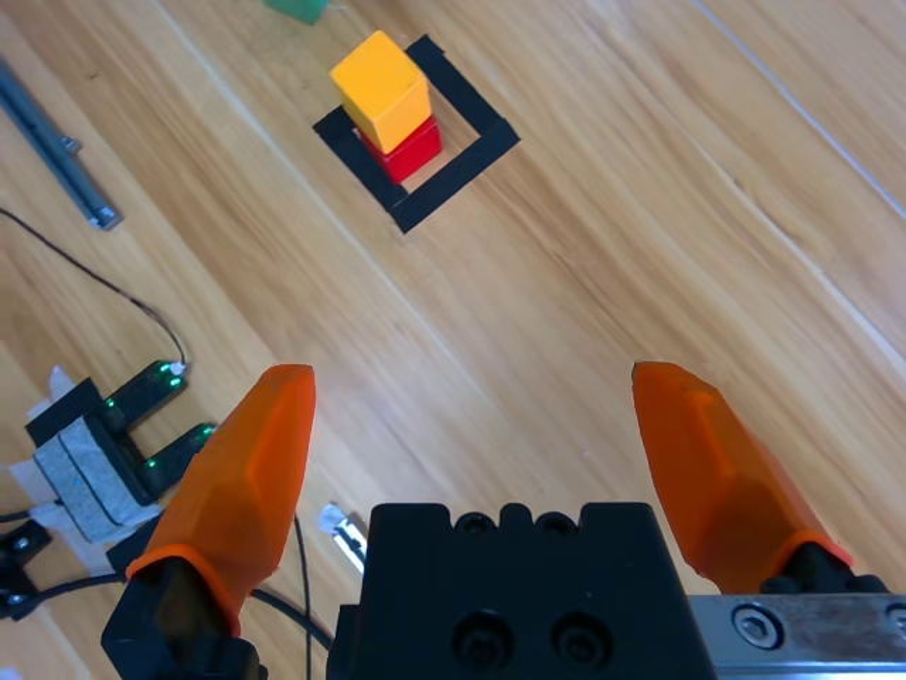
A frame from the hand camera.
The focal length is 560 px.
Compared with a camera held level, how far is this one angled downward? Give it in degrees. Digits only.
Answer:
84
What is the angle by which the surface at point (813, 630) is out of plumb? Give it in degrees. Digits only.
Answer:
36
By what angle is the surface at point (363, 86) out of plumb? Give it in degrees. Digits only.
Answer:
88
